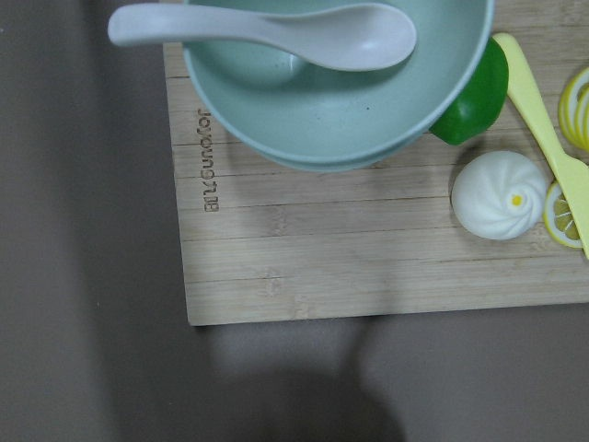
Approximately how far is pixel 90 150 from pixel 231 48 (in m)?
0.143

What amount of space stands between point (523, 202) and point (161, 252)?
0.818ft

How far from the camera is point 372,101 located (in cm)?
22.9

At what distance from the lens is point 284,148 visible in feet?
0.676

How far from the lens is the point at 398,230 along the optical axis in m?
0.306

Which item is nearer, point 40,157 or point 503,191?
point 503,191

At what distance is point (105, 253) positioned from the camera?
12.35 inches

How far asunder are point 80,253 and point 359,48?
24.1 cm

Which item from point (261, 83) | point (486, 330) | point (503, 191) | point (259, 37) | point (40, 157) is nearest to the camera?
point (259, 37)

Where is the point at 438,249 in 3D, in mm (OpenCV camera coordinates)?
(104, 21, 309)

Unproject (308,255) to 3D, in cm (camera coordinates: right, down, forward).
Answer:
(0.9, 2.6, 30.6)

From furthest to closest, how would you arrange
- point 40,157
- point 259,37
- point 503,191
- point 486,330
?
point 486,330 > point 40,157 > point 503,191 > point 259,37

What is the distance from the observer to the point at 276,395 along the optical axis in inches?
13.02

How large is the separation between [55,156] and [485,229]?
0.303 m

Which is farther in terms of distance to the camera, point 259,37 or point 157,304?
point 157,304

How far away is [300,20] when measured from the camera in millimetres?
212

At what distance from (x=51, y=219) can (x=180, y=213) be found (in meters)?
0.098

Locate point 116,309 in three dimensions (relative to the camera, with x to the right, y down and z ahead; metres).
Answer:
(-0.135, 0.068, 0.320)

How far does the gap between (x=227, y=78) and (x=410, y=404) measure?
0.906ft

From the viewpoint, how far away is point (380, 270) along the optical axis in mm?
310

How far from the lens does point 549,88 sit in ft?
0.969

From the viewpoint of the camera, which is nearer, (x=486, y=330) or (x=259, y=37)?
(x=259, y=37)

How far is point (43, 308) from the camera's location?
12.56 inches
